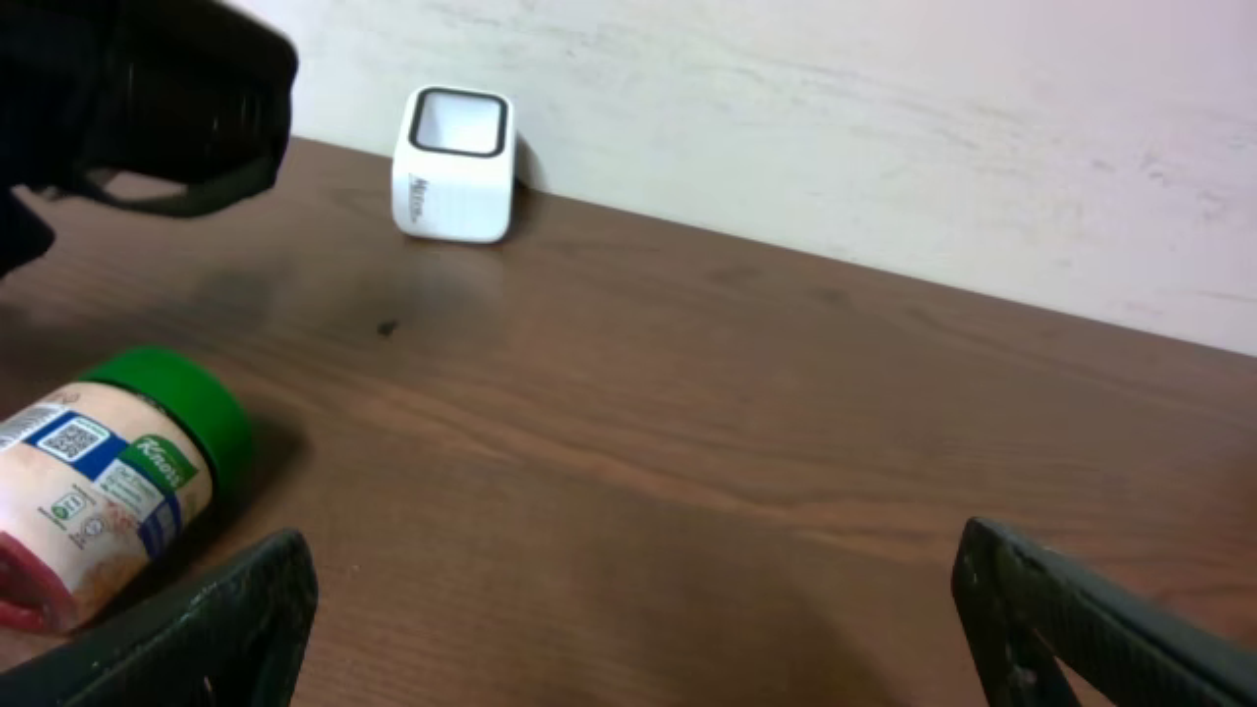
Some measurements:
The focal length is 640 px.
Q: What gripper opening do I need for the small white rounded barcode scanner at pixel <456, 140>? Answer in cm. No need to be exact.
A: Around 9 centimeters across.
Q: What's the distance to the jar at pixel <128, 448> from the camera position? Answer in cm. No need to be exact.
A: 21 centimeters.
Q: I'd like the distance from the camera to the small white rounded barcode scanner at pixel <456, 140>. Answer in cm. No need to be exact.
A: Its depth is about 49 centimeters.
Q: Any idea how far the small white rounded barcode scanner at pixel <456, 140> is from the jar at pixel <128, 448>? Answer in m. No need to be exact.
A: Around 0.34 meters, point to point.
